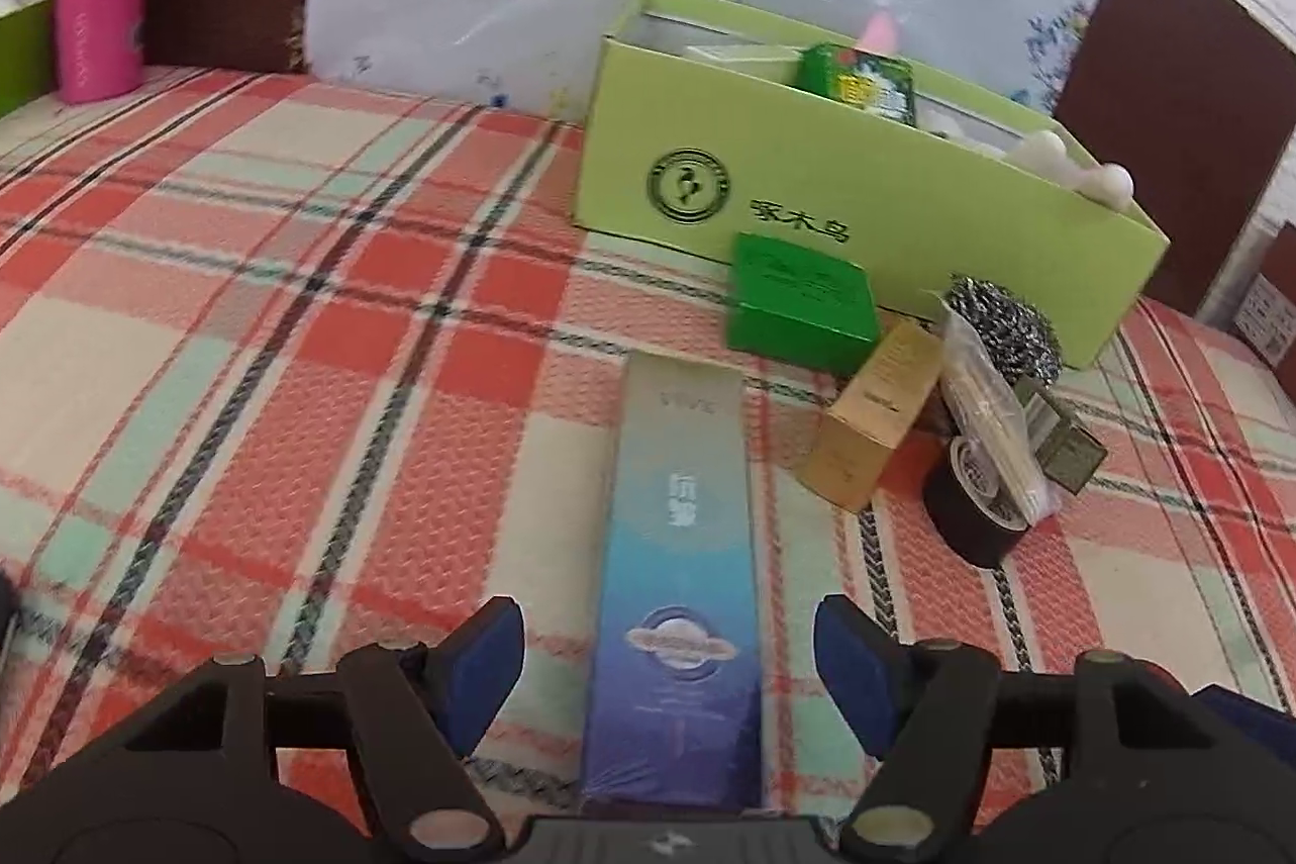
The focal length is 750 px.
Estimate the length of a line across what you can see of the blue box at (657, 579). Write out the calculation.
True size ≈ 3.7 cm
Opposite edges: (603, 576), (755, 586)
Size in the image = √((755 − 603)² + (586 − 576)²) = 152 px
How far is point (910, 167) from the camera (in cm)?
28.8
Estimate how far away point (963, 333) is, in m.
0.256
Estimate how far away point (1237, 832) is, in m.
0.048
